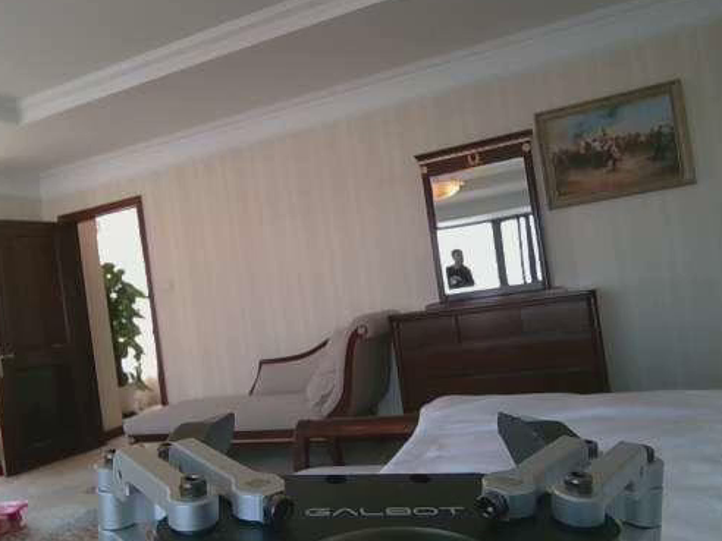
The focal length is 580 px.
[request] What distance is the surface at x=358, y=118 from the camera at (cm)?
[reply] 402.5
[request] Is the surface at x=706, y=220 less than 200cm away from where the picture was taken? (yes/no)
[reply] No
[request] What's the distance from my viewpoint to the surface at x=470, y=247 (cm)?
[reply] 373.8
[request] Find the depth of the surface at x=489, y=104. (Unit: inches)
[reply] 147.1
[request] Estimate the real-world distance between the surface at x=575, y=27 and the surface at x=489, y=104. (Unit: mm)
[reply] 651
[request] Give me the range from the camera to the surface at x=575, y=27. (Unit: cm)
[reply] 356.2
